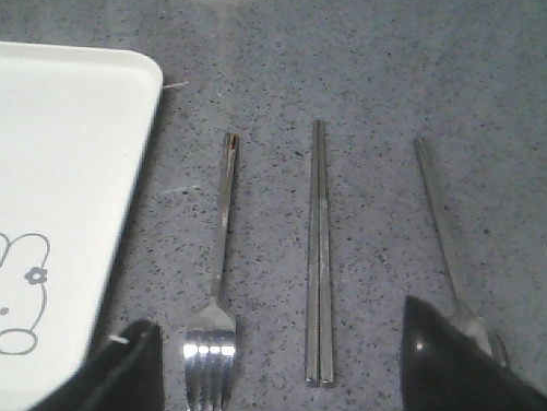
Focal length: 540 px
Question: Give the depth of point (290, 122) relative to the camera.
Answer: roughly 0.375m

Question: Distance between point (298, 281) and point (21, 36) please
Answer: roughly 0.303m

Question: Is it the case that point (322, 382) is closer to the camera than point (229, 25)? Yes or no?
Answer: yes

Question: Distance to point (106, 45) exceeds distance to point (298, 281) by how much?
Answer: roughly 0.127m

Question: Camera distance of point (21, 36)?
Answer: roughly 0.426m

